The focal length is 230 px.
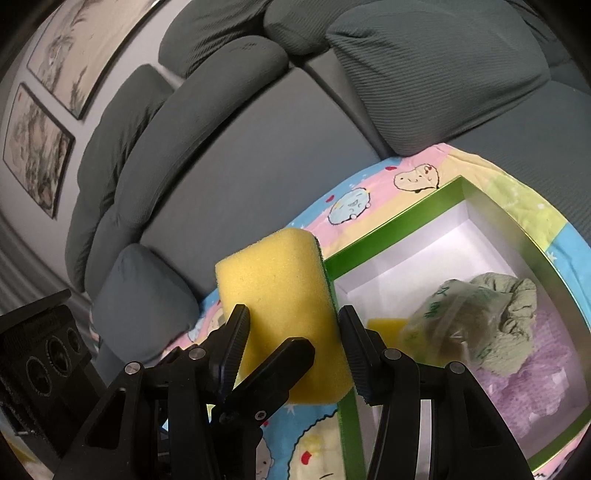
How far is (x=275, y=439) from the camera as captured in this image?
23.0 centimetres

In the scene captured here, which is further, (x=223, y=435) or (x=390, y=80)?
(x=390, y=80)

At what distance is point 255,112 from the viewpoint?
500 mm

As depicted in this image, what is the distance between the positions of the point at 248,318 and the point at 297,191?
51.2 cm

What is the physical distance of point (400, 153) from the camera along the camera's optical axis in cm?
42.8

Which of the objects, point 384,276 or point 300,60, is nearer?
point 384,276

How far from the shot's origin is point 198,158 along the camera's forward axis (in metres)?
0.566

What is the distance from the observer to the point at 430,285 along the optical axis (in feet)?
0.738

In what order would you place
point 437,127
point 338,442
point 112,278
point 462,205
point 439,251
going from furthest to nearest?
point 112,278 > point 437,127 > point 439,251 > point 462,205 > point 338,442

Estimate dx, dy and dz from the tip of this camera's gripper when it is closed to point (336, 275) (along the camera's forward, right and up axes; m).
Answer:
(0.147, 0.051, 0.008)

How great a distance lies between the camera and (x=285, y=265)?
11.4cm

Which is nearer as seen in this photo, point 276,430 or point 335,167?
point 276,430

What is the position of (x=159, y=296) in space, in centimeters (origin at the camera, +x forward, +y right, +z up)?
(61.6, -42.1, -13.9)

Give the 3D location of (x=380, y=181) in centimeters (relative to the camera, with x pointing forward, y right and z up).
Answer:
(42.6, 17.8, 14.5)

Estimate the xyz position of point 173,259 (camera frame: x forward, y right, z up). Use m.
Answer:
(0.722, -0.422, -0.024)

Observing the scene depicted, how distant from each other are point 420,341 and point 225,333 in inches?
4.95

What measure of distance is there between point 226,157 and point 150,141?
0.248m

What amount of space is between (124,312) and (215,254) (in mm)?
426

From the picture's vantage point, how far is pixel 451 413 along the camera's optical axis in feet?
0.145

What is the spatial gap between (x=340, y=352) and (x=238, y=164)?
56.8cm

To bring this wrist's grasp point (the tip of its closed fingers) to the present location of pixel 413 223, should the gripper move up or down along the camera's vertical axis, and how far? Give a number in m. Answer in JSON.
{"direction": "up", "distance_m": 0.069}

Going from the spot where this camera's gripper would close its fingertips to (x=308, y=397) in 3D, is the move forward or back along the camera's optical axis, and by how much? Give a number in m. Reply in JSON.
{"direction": "back", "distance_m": 0.027}

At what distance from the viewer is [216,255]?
0.699 metres

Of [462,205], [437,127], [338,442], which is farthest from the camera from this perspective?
[437,127]

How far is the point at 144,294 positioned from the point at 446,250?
763 millimetres

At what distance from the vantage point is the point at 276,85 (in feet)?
1.527

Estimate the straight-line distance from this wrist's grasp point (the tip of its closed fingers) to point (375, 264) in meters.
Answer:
0.172
